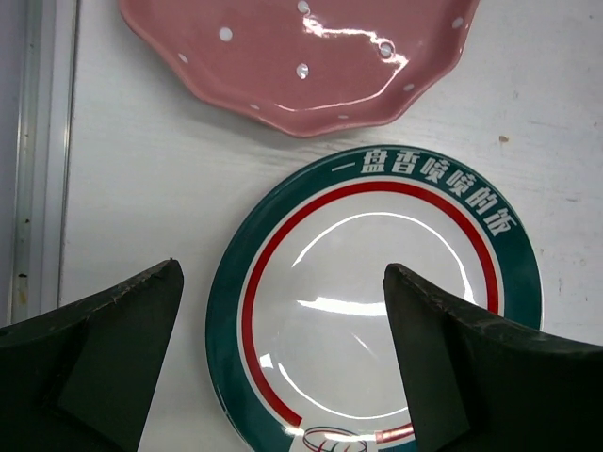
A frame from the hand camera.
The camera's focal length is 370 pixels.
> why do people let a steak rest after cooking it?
resting helps the meat hold on to its juices when you cut it.
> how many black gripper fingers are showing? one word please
two
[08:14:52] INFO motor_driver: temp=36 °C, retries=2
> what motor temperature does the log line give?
the log gives a motor temperature of 36 °c.
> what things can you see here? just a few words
two plates, black gripper fingers, white surface
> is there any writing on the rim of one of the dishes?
yes, there are white chinese characters along its rim.
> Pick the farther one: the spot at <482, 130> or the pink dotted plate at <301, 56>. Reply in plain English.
The spot at <482, 130> is more distant.
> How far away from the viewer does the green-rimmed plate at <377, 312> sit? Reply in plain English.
About 22.0 cm from the camera.
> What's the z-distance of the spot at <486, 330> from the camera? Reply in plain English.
About 7.7 cm.
